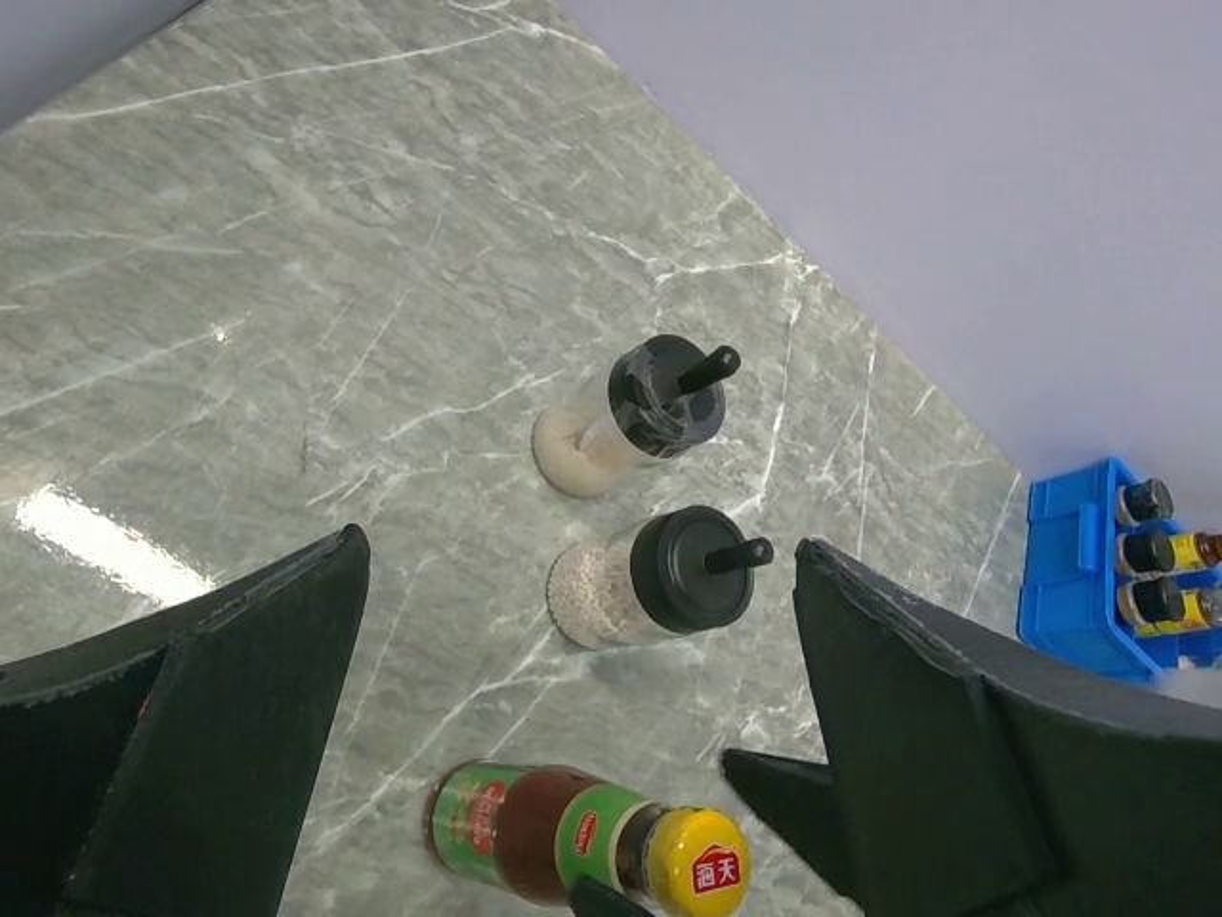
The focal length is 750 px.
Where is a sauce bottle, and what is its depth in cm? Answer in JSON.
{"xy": [520, 830], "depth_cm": 28.6}
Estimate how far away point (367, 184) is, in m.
0.451
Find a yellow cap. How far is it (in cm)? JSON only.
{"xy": [697, 849], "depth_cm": 22.7}
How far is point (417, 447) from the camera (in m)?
0.420
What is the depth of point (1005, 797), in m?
0.070
